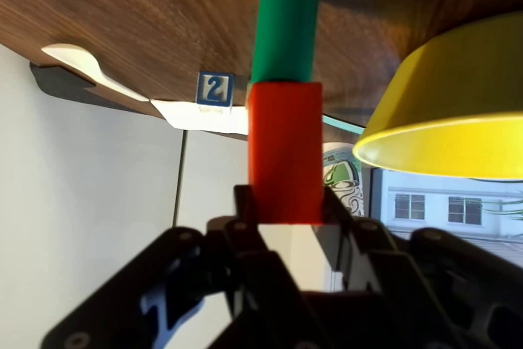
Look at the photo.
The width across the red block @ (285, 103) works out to 3 centimetres.
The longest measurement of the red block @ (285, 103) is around 6 centimetres.
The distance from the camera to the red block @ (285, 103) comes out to 16 centimetres.
